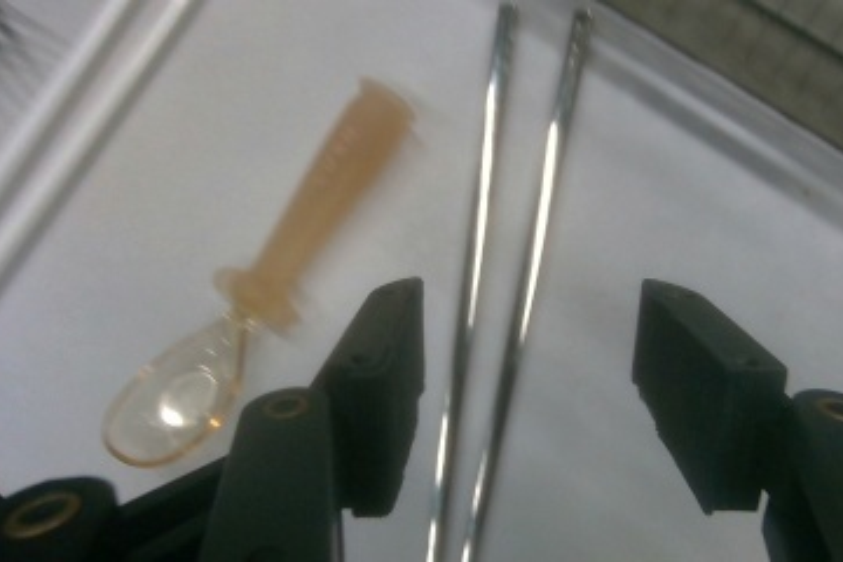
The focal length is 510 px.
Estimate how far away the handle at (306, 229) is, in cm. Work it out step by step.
True span ≈ 8.0 cm
Edge pixels: (244, 313), (403, 101)
Span in the image = √((403 - 244)² + (313 - 101)²) = 265 px
Distance from the camera = focal length × true span / span in the image = 510 × 8.0 / 265 = 15.4 cm
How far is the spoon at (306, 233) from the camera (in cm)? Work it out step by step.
True span ≈ 13.6 cm
Edge pixels: (129, 462), (405, 106)
Span in the image = √((405 - 129)² + (462 - 106)²) = 450 px
Distance from the camera = focal length × true span / span in the image = 510 × 13.6 / 450 = 15.4 cm
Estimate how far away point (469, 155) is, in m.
0.17
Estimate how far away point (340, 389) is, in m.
0.07
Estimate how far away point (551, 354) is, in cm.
15.8
